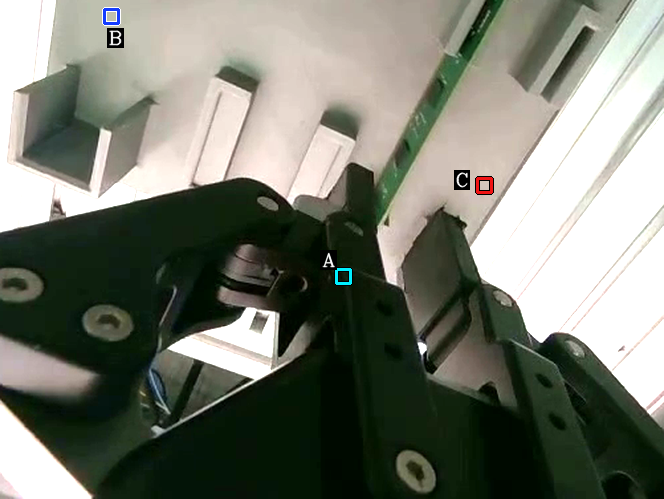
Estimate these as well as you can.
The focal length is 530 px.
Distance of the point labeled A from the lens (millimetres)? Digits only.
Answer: 96
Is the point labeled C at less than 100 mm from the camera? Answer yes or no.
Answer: No.
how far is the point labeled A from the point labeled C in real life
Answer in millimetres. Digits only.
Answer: 164
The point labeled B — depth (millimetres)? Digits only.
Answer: 217
